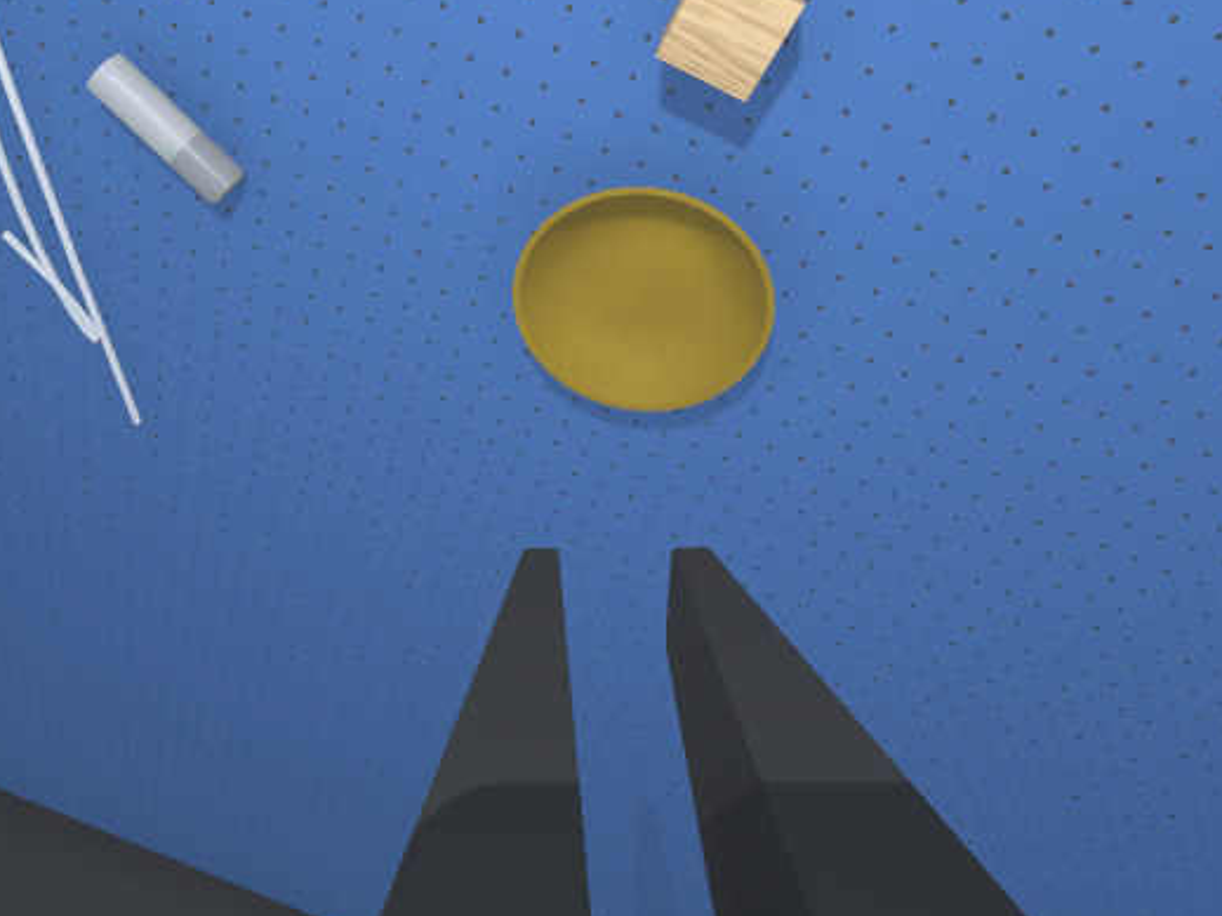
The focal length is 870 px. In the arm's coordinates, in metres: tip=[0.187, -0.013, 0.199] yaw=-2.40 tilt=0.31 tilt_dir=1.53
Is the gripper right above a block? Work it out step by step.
Block: at (731, 20)
Spot straight below the gripper: (708, 40)
Error right in the image ≈ 0.006 m
Error up in the image ≈ 0.007 m
Image right, in the arm's axes = (cos(yaw), sin(yaw)) = (cos(-2.40), sin(-2.40)) = (-0.737, -0.675)
Image up, in the arm's axes = (-sin(yaw), cos(yaw)) = (0.675, -0.737)
Move = error right × image right + error up × image up = 0.006 × (-0.737, -0.675) + 0.007 × (0.675, -0.737) = (0.000, -0.009) m
Target = tip + move = (0.187, -0.013) + (0.000, -0.009) = (0.187, -0.022) m
Length of the move = √(0.000² + (-0.009)²) = 0.009 m
Lined up (within 0.02 m)? 0.009 < 0.02, so yes
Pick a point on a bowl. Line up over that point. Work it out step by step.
Bowl: at (643, 300)
Spot straight below the gripper: (708, 40)
Error right in the image ≈ -0.016 m
Error up in the image ≈ -0.120 m
Image right, in the arm's axes = (cos(yaw), sin(yaw)) = (cos(-2.40), sin(-2.40)) = (-0.737, -0.675)
Image up, in the arm's axes = (-sin(yaw), cos(yaw)) = (0.675, -0.737)
Move = error right × image right + error up × image up = -0.016 × (-0.737, -0.675) + (-0.120) × (0.675, -0.737) = (-0.069, 0.099) m
Target = tip + move = (0.187, -0.013) + (-0.069, 0.099) = (0.118, 0.086) m
Length of the move = √((-0.069)² + 0.099²) = 0.121 m
Lined up before moving (within 0.02 m)? 0.121 ≥ 0.02, so no
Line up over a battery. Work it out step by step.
Battery: at (163, 128)
Spot straight below the gripper: (708, 40)
Error right in the image ≈ -0.225 m
Error up in the image ≈ -0.049 m
Image right, in the arm's axes = (cos(yaw), sin(yaw)) = (cos(-2.40), sin(-2.40)) = (-0.737, -0.675)
Image up, in the arm's axes = (-sin(yaw), cos(yaw)) = (0.675, -0.737)
Move = error right × image right + error up × image up = -0.225 × (-0.737, -0.675) + (-0.049) × (0.675, -0.737) = (0.133, 0.188) m
Target = tip + move = (0.187, -0.013) + (0.133, 0.188) = (0.320, 0.175) m
Length of the move = √(0.133² + 0.188²) = 0.230 m
Lined up before moving (within 0.02 m)? 0.230 ≥ 0.02, so no
